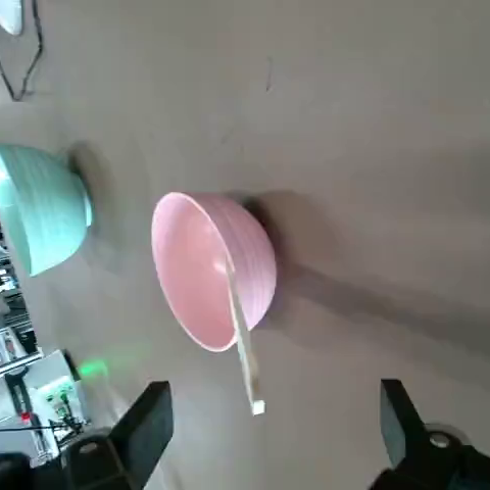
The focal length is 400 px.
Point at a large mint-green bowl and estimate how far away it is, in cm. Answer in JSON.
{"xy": [41, 199], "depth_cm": 52.2}
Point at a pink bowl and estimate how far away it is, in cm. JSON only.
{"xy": [200, 230], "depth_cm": 32.6}
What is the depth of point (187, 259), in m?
0.334
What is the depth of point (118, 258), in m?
0.579
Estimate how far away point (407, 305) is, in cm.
22.5
